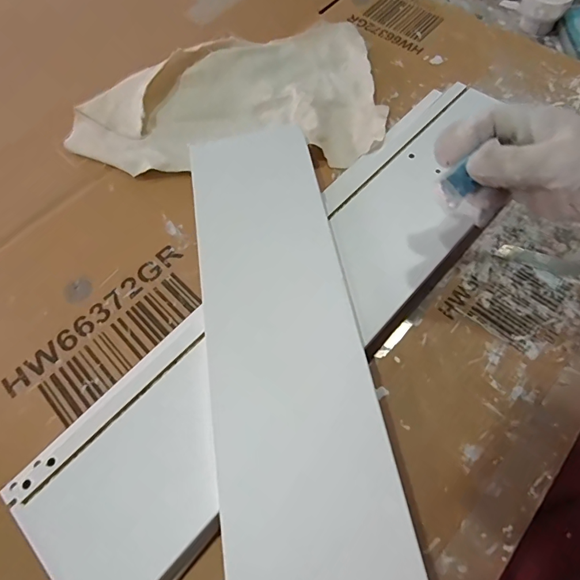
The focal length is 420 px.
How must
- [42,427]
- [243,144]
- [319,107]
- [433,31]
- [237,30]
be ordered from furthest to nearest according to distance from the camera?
[237,30] → [433,31] → [319,107] → [243,144] → [42,427]

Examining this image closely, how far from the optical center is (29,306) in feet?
1.408

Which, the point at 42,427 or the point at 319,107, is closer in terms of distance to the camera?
the point at 42,427

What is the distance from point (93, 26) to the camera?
0.600m

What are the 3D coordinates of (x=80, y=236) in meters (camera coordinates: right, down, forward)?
(-0.224, -0.059, 0.457)

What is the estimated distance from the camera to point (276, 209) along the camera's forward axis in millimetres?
390

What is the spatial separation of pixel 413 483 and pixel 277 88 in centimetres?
46.1

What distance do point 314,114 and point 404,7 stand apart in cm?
25.9

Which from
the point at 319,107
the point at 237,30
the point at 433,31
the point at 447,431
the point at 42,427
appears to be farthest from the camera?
the point at 237,30

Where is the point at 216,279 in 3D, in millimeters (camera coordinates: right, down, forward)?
(-62, -10, 363)

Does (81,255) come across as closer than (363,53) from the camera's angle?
Yes

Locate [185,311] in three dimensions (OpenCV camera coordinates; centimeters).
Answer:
(-9.9, 1.9, 40.7)

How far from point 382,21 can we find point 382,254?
1.310 ft

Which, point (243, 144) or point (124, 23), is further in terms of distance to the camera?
point (124, 23)

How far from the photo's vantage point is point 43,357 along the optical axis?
15.81 inches

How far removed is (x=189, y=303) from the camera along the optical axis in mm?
411

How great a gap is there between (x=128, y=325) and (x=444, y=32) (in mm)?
544

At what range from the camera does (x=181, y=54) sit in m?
0.516

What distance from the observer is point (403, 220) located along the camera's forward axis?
1.257 feet

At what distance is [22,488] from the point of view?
32.1 cm

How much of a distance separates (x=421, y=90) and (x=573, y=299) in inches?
11.90

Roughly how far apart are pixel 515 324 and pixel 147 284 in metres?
0.347

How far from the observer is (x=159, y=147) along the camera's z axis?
0.492 meters
